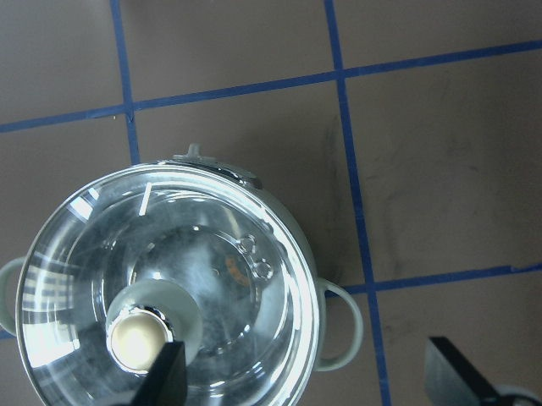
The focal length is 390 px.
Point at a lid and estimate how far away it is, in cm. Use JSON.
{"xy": [181, 226], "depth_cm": 38.2}
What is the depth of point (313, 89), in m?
0.44
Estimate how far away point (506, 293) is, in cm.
42.8
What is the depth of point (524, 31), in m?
0.43
